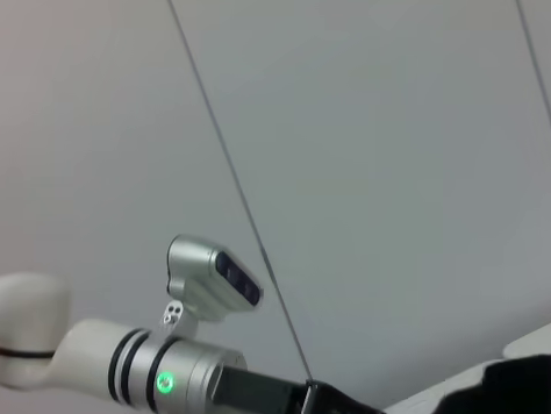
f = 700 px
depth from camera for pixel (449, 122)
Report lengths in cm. roughly 84.7 centimetres
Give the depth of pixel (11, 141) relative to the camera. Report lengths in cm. roughly 75.9 centimetres
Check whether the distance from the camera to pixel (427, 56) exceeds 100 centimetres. no
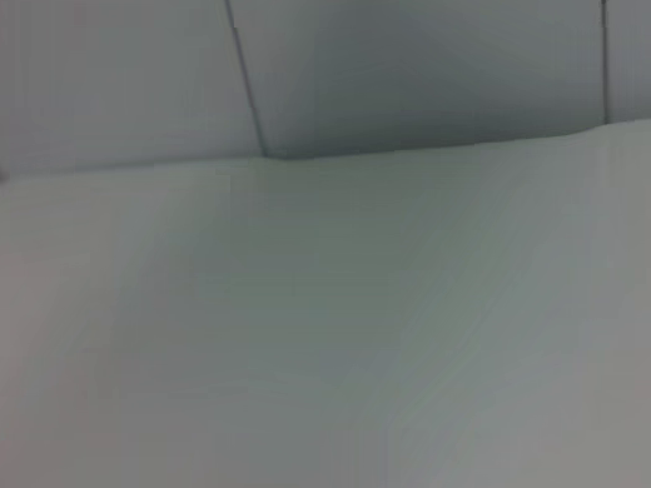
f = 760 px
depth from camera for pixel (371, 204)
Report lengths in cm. roughly 74.0 centimetres
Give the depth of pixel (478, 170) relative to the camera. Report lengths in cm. roughly 76.7 centimetres
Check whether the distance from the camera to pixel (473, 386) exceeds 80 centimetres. no
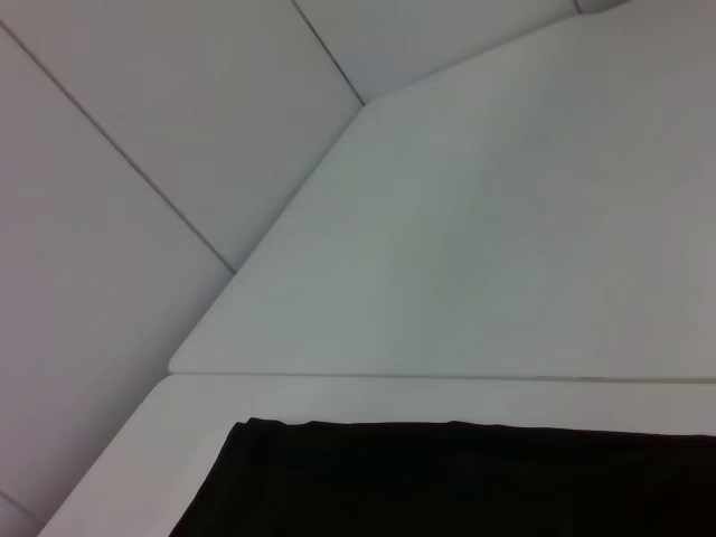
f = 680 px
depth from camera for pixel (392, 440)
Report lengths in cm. roughly 51.3 centimetres
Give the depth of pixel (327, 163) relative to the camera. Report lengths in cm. roughly 106.8 centimetres
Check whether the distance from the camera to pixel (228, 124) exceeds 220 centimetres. no
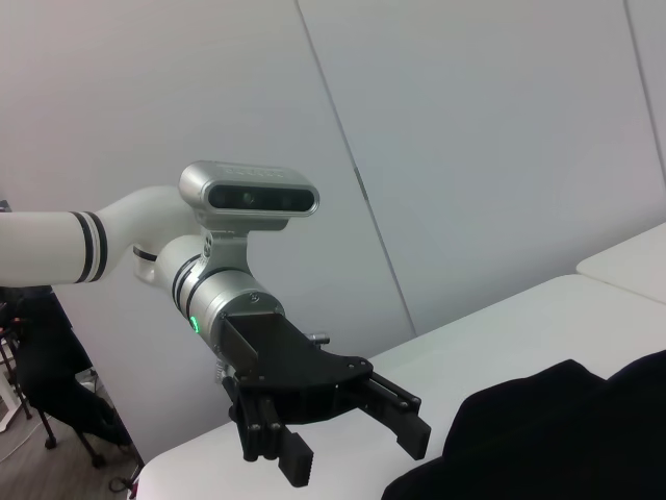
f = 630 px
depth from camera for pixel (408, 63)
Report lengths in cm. roughly 78.8 centimetres
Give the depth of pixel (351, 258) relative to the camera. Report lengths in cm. roughly 85.0 centimetres
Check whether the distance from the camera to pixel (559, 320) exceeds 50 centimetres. yes
